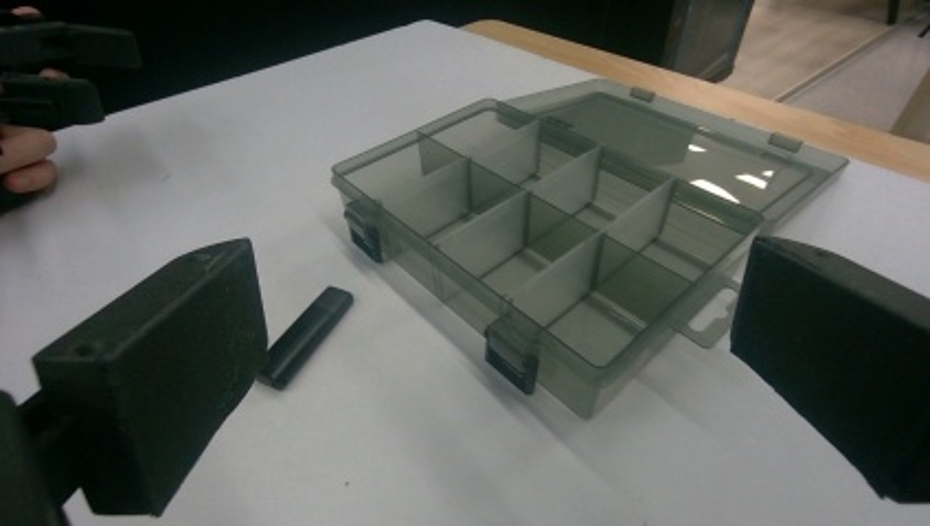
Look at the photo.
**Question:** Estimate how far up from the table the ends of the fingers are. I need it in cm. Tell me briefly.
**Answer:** The fingertips are 10.4cm off the table.

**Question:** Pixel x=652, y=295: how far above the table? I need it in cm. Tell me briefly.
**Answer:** Pixel x=652, y=295 is 2.2cm above the table.

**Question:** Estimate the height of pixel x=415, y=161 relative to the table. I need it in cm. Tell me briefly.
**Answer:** Relative to the table, the height of pixel x=415, y=161 is 2.2cm.

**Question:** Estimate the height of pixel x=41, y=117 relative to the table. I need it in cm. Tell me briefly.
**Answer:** Relative to the table, the height of pixel x=41, y=117 is 7.9cm.

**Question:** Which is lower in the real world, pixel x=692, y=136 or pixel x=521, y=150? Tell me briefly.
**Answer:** Of pixel x=692, y=136 and pixel x=521, y=150, pixel x=692, y=136 is lower.

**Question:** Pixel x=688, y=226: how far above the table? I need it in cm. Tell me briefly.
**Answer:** Pixel x=688, y=226 is 1.8cm above the table.

